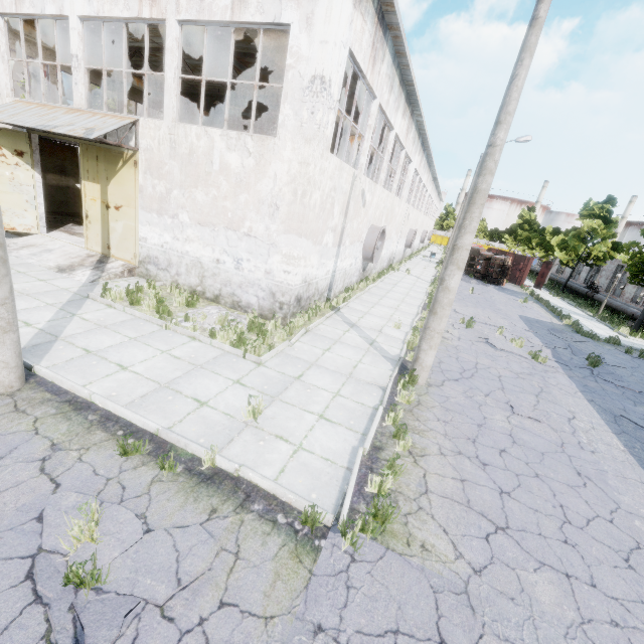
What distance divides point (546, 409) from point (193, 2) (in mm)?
14813

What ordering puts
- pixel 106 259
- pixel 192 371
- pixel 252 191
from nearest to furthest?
1. pixel 192 371
2. pixel 252 191
3. pixel 106 259

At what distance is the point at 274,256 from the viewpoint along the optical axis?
1002 centimetres

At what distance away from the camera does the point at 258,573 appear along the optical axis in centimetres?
357

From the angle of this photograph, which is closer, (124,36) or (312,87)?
(312,87)

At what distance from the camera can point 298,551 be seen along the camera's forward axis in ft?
12.7

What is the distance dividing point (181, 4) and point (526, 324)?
19.9 metres

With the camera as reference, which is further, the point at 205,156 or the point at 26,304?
the point at 205,156

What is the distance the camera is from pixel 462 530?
15.1ft

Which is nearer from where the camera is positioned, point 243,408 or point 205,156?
point 243,408

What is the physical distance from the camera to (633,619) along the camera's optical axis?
12.8ft

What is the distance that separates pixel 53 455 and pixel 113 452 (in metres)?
0.71

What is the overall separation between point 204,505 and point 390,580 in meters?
2.45

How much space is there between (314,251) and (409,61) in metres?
9.19

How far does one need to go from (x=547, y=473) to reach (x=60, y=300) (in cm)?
1253

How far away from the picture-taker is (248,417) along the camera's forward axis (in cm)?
588

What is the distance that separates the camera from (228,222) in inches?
406

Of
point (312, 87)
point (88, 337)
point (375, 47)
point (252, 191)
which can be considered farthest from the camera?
point (375, 47)

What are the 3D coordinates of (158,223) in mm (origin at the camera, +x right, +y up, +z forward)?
(-5757, 3454, 11336)

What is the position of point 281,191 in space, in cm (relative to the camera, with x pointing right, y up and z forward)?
(-119, 381, 941)

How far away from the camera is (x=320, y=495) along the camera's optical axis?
468cm

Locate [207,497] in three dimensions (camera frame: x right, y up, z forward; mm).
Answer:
(-1524, -2343, 4297)

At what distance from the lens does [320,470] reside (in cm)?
512
